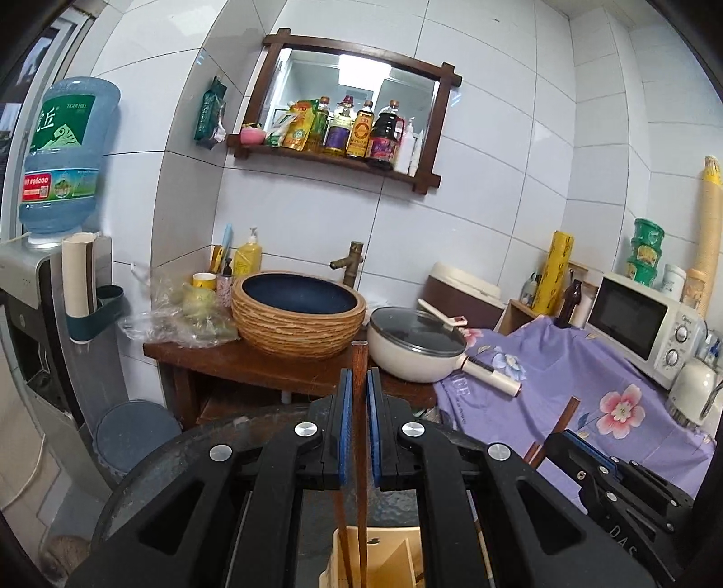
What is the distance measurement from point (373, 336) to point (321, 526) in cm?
49.1

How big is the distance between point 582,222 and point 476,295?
2.307 feet

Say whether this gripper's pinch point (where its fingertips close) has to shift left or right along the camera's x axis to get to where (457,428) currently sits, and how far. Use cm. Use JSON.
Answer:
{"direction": "right", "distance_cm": 25.4}

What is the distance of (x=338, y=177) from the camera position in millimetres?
910

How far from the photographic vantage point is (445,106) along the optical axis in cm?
81.2

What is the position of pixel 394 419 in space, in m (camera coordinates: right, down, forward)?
(0.011, 0.037, 0.085)

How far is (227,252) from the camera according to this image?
0.91m

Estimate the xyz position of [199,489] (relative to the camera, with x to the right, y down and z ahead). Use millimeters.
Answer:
(-43, 49, 52)

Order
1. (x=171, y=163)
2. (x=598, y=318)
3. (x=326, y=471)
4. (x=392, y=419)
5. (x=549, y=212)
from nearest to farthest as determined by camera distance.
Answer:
(x=326, y=471)
(x=392, y=419)
(x=171, y=163)
(x=598, y=318)
(x=549, y=212)

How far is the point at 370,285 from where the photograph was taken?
105.7 centimetres

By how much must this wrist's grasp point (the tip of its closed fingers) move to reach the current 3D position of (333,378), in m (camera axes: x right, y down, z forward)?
(-0.068, 0.146, 0.528)

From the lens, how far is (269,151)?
0.79 metres

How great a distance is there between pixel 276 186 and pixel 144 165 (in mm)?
496

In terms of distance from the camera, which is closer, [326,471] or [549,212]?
[326,471]

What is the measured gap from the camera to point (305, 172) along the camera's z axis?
2.927 ft

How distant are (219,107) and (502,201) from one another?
1.09 meters

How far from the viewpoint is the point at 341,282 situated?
101.6cm

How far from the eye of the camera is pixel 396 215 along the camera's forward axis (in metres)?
0.98

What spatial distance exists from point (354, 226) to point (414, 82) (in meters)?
0.65

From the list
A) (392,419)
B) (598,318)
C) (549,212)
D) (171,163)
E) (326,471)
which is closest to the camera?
(326,471)

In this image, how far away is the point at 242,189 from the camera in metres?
0.88

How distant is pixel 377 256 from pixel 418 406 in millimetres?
571

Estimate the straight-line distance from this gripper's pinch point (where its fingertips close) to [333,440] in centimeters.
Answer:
5.6

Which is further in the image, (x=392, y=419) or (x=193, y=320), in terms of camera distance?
(x=193, y=320)

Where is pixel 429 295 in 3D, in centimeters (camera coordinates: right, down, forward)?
(23.4, -3.1, 92.3)

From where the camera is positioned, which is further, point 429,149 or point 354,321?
point 429,149

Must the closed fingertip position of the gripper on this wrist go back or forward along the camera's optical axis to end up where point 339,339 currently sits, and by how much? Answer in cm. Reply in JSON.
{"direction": "forward", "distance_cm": 55.1}
